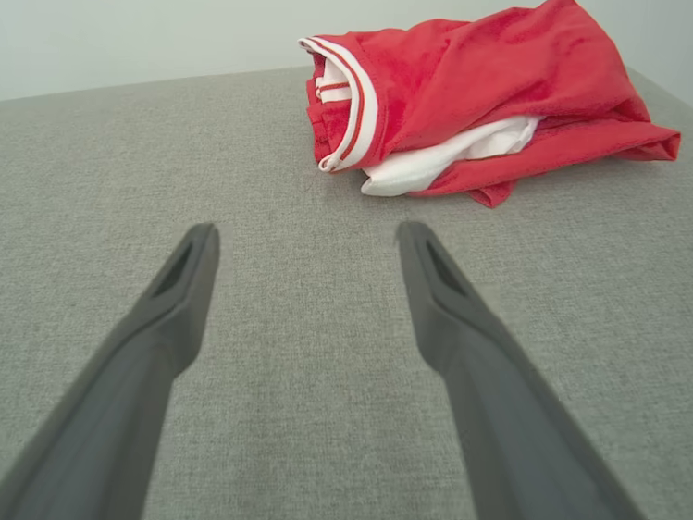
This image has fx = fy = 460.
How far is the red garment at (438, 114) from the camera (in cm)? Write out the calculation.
True size: about 18.4 cm
Edges: (315, 137), (628, 80)
Apparent size = sqrt((628 - 315)^2 + (137 - 80)^2) = 318 px
Distance = focal length * true size / apparent size = 460 * 18.4 / 318 = 26.6 cm
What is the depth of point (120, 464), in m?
0.061
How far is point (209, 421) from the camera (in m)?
0.191
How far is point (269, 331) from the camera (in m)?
0.215
